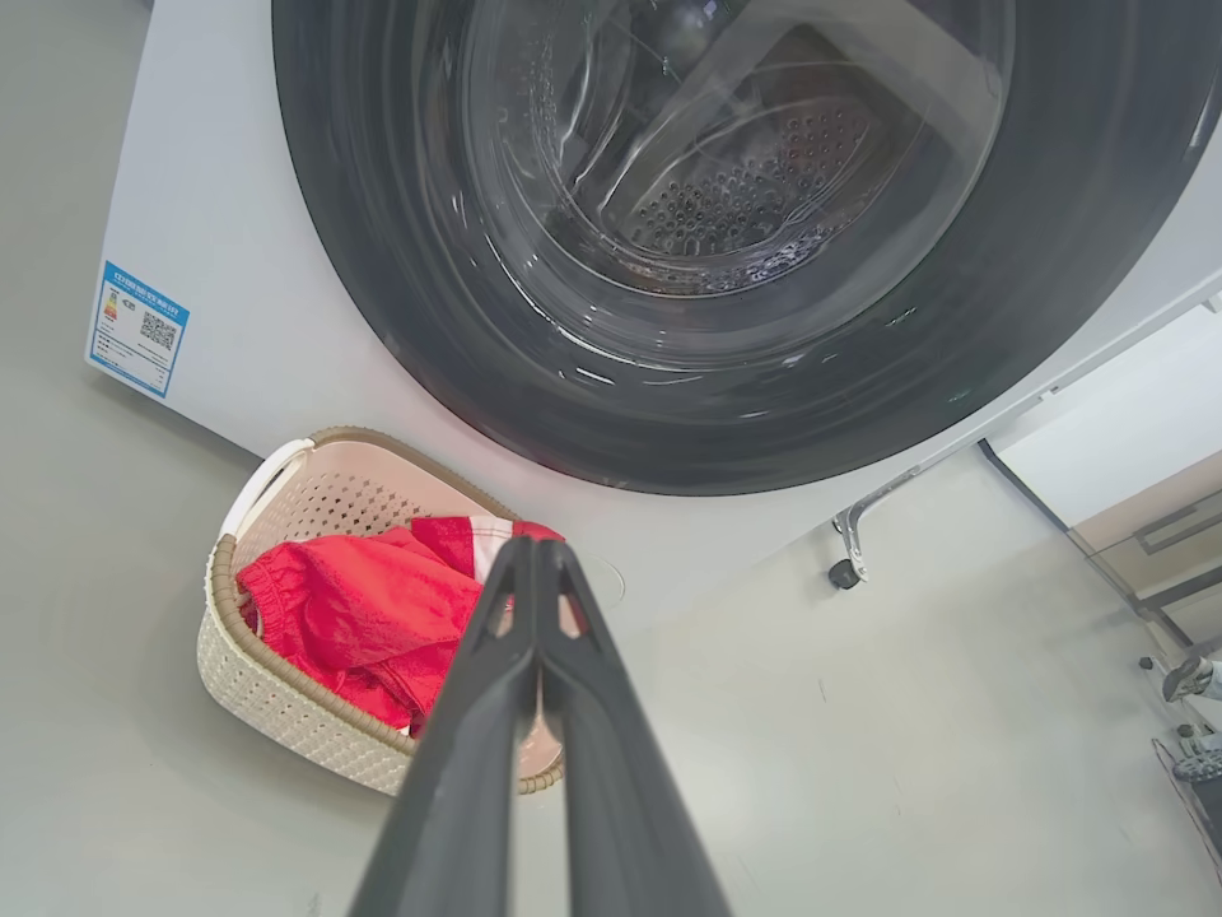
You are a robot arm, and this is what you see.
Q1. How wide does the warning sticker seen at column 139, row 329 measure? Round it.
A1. 7 cm

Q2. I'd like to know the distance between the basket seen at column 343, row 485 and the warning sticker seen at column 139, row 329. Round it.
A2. 20 cm

